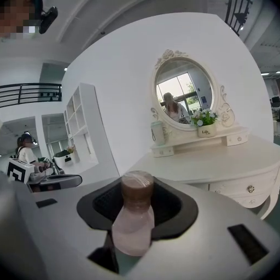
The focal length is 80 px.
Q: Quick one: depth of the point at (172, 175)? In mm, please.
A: roughly 383 millimeters
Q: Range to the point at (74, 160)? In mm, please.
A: roughly 1305 millimeters
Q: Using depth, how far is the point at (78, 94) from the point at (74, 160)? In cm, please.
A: roughly 118.1 centimeters
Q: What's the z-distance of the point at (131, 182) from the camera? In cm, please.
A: roughly 7.9 centimeters
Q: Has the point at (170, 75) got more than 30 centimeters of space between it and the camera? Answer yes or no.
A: yes
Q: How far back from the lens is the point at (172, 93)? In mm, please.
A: roughly 596 millimeters
